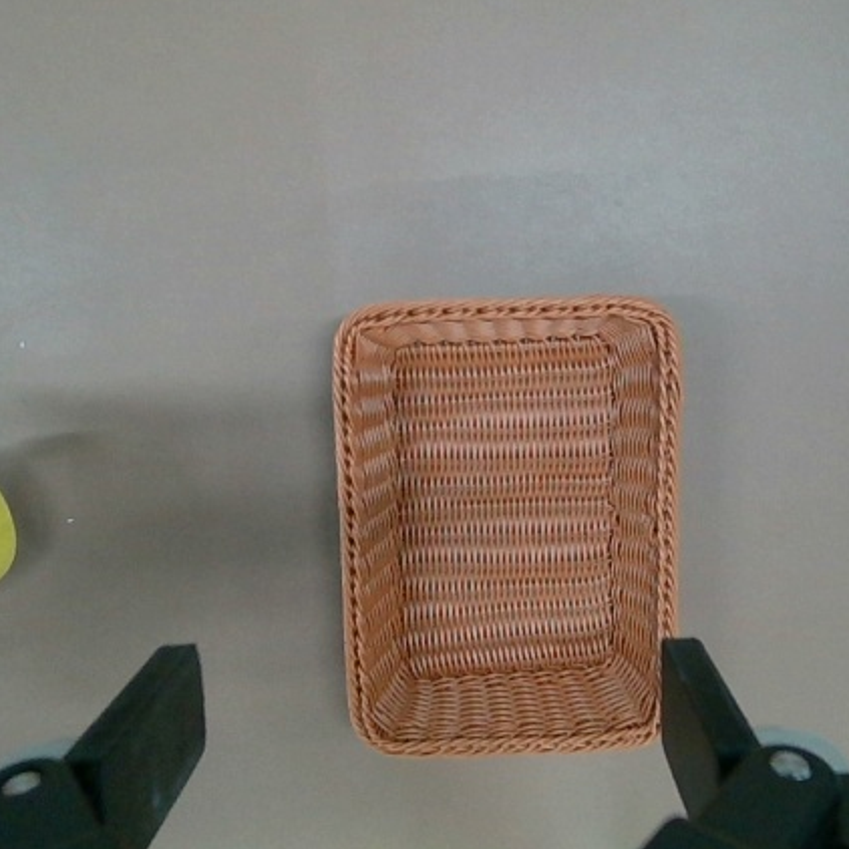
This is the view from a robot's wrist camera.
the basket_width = 23.9 cm
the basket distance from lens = 61.0 cm
